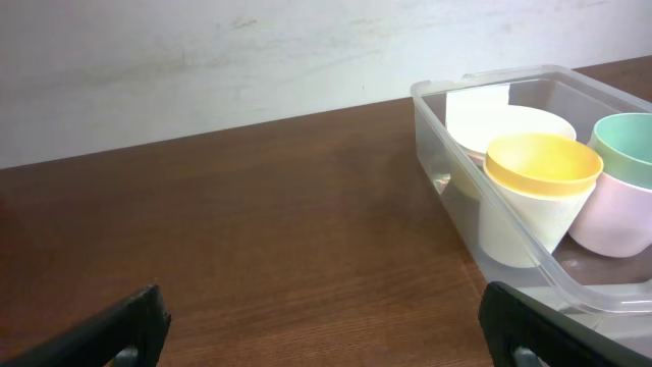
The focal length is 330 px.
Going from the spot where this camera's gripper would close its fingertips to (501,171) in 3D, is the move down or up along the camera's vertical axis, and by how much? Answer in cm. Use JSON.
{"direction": "up", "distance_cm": 4.3}

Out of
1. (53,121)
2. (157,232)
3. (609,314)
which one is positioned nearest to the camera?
(609,314)

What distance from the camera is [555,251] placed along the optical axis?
298 mm

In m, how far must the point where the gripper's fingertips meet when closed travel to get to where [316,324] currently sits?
0.195

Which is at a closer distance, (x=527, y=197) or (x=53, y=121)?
(x=527, y=197)

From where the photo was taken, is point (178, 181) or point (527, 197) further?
point (178, 181)

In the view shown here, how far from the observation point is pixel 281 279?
1.032 ft

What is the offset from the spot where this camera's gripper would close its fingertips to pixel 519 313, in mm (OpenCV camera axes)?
(47, -3, -17)

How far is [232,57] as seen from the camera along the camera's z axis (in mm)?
557

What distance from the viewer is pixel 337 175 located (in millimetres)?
445

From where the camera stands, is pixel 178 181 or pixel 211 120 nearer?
pixel 178 181

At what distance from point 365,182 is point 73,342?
1.231 ft

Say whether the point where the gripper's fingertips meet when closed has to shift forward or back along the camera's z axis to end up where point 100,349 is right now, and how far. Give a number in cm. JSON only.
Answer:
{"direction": "back", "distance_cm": 2.7}

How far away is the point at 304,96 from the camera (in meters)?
0.606

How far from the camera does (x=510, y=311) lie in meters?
0.081

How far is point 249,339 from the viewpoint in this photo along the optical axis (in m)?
0.268

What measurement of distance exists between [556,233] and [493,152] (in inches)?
3.09

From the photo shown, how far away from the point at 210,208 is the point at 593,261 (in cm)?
40.7

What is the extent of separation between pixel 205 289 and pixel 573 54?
0.745 meters

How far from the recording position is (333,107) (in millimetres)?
623

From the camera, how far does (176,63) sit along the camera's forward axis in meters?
0.552

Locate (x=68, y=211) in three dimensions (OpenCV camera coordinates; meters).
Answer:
(-0.362, 0.038, 0.458)

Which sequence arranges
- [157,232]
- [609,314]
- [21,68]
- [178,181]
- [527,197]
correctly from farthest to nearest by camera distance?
[21,68]
[178,181]
[157,232]
[527,197]
[609,314]

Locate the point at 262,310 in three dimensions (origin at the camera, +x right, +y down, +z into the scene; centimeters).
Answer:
(-5.7, 11.0, 29.0)

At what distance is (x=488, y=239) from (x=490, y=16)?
47.8 cm

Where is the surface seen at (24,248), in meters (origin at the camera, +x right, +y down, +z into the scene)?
(-0.373, 0.079, 0.404)

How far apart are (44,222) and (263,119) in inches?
14.25
